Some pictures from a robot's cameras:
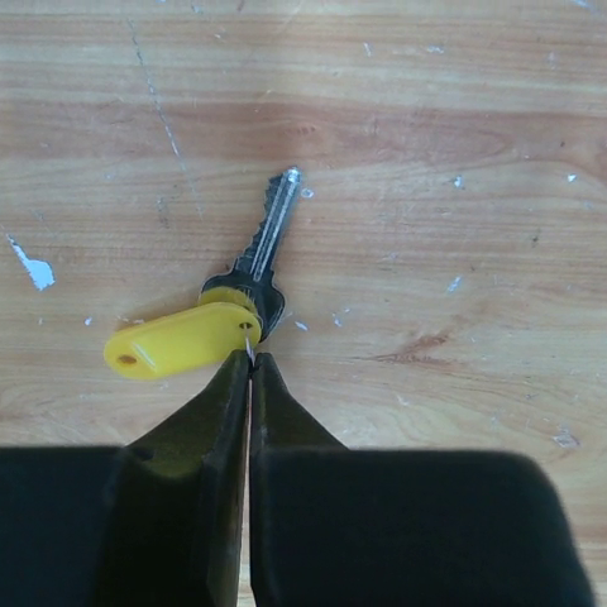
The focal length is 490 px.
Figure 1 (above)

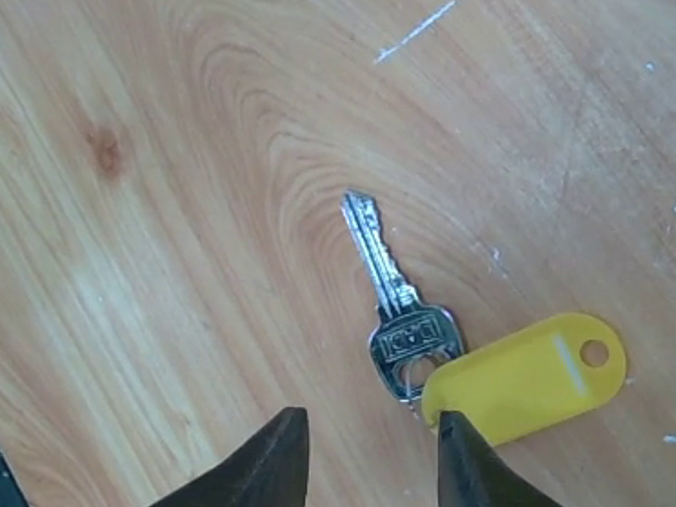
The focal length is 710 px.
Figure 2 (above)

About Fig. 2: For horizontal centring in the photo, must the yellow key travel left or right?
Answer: left
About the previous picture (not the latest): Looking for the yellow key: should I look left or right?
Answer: left
